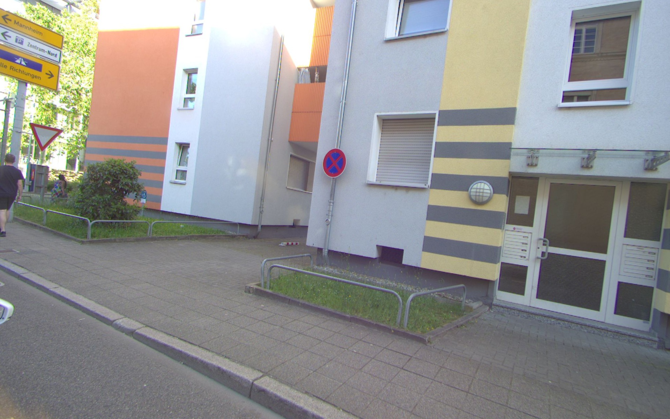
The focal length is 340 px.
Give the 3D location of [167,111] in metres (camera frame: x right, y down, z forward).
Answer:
(-6.78, -4.13, 13.80)

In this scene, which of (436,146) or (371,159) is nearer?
(436,146)

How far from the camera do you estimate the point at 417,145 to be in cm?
675

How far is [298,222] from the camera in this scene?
14.9 metres

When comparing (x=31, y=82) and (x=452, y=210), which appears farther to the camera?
(x=31, y=82)

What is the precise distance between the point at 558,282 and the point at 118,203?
10301 millimetres

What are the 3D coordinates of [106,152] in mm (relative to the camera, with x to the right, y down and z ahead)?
(-10284, -2849, 15376)

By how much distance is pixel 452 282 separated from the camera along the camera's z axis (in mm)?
6175

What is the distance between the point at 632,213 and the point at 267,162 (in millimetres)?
9859

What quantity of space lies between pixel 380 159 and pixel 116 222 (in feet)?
23.2

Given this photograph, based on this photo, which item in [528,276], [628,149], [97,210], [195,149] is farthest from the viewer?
[195,149]

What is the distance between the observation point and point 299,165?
14.7 meters

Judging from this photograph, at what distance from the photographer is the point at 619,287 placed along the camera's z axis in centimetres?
520

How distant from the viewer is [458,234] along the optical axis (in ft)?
19.8

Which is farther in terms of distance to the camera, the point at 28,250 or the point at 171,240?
the point at 171,240

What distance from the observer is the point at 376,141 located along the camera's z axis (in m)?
6.99

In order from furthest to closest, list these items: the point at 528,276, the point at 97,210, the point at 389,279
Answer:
the point at 97,210 → the point at 389,279 → the point at 528,276

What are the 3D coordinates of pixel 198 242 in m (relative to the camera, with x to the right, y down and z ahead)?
(-3.94, 0.66, 9.80)

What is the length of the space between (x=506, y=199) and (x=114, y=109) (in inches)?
644

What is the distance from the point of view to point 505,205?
5.65 metres

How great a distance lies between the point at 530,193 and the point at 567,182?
21.7 inches

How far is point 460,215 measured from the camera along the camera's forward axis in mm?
5993

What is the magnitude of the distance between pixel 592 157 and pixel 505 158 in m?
1.15
